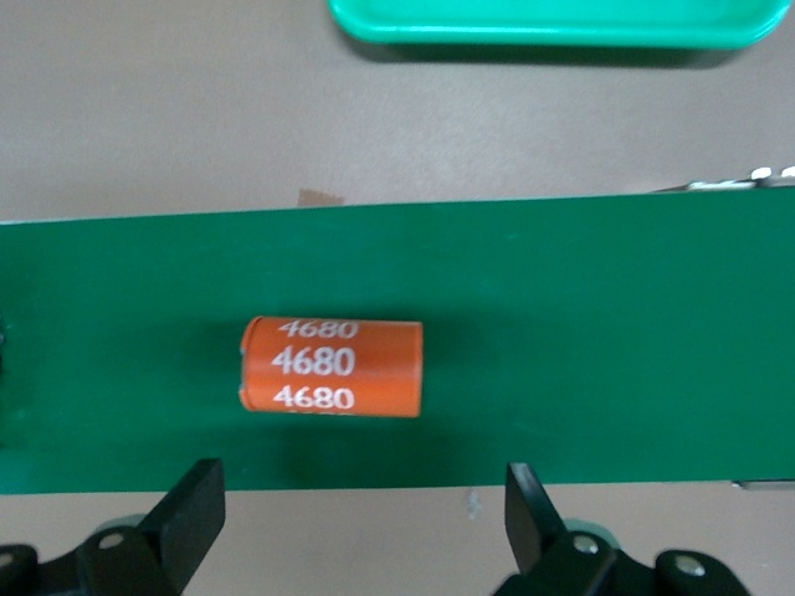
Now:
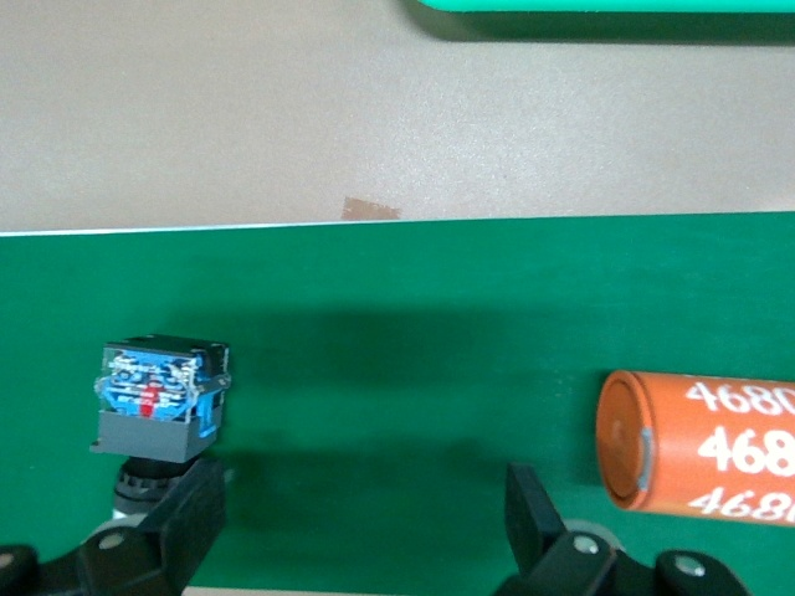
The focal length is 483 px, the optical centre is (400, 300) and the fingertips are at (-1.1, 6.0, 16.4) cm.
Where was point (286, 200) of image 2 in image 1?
[251, 191]
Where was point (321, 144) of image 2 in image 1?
[278, 146]
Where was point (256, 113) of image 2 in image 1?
[225, 121]
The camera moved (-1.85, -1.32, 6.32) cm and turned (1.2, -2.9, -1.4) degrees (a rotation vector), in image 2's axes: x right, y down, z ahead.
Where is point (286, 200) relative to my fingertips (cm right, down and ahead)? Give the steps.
Match in image 1: (251, 191)
Lens distortion: small
Corrected for the turn = (251, 191) rotated by (-1.2, 2.9, 1.4) degrees = (281, 200)
Disparity in x = 281 − 286 = -5 px, too small to triangulate
Estimated depth ≈ 24.8 cm
Right of the camera = (x − centre x) × depth ÷ focal length = (286 − 400) × 24.8 ÷ 483 = -5.9 cm
Down from the camera = (y − centre y) × depth ÷ focal length = (200 − 300) × 24.8 ÷ 483 = -5.1 cm
From the fingertips = (right, down, depth) − fingertips = (-5.9, -5.1, 24.8) − (-1.1, 6.0, 16.4) = (-4.8, -11.1, 8.4) cm
Is that point where the fingertips would close? no
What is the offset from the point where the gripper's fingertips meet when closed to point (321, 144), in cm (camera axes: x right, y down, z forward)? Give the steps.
Match in image 1: (278, 146)
Lens distortion: small
Corrected for the turn = (278, 146) rotated by (-1.2, 2.9, 1.4) degrees = (308, 156)
Disparity in x = 308 − 321 = -13 px
Pixels from centre = 308 − 400 = -92 px
Depth = (focal length × move right − pixels from centre × move ahead) ÷ disparity = (483 × (-1.85) − (-92) × 6.32) ÷ (-13) = (-893.55 − (-581.44)) ÷ (-13) = -312.11 ÷ (-13) = 24.0 cm
Right of the camera = (x − centre x) × depth ÷ focal length = (321 − 400) × 24.0 ÷ 483 = -3.9 cm
Down from the camera = (y − centre y) × depth ÷ focal length = (144 − 300) × 24.0 ÷ 483 = -7.8 cm
From the fingertips = (right, down, depth) − fingertips = (-3.9, -7.8, 24.0) − (-1.1, 6.0, 16.4) = (-2.8, -13.8, 7.6) cm
Is that point where the fingertips would close? no
